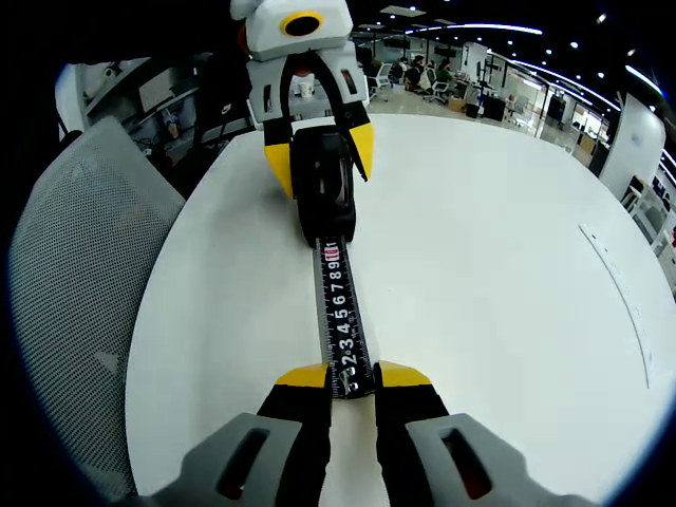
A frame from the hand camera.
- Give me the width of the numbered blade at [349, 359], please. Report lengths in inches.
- 1 inch
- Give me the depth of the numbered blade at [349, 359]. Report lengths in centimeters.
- 11 centimeters
